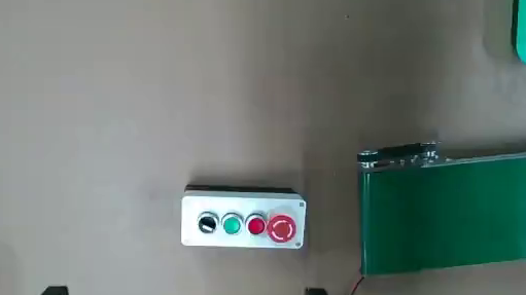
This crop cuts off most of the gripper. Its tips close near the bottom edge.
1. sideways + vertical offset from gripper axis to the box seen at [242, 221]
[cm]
right by 4.5; down by 7.5
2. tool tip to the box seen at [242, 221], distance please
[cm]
39.2
